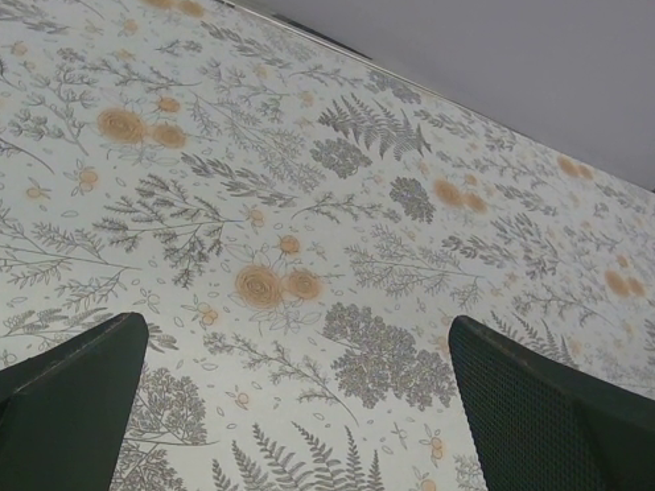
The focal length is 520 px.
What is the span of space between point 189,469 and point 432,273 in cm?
30.0

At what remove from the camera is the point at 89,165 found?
0.395 metres

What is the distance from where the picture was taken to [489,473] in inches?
4.67

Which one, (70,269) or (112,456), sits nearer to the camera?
(112,456)

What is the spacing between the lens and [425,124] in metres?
0.664

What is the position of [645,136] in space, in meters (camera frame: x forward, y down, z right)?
(0.839, -0.170, 0.497)

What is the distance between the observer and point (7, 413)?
0.077m

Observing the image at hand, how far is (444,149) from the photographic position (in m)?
0.652

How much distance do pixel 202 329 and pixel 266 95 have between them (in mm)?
284

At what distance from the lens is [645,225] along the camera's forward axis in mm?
804

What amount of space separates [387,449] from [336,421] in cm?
4.6

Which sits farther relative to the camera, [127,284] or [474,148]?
[474,148]

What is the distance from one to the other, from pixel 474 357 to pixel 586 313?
543 mm

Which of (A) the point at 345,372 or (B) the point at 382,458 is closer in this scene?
(B) the point at 382,458

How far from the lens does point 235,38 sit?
577 millimetres

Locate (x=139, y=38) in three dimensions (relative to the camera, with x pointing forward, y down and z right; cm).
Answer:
(50.2, -20.2, -18.5)

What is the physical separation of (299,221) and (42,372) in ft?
1.248

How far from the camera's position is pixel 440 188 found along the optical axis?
60.3 centimetres

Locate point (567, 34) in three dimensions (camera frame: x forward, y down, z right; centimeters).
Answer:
(70.2, -27.6, 31.4)

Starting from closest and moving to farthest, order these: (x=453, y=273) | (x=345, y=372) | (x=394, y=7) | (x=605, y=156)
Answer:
1. (x=345, y=372)
2. (x=453, y=273)
3. (x=394, y=7)
4. (x=605, y=156)

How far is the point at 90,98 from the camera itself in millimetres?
433

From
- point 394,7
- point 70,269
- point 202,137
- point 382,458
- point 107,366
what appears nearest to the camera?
point 107,366

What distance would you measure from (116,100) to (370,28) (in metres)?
0.376
